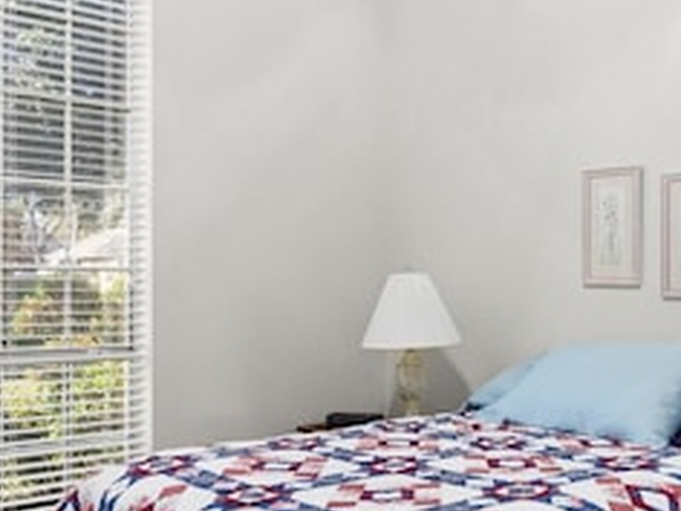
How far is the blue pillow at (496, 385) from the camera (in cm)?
360.9
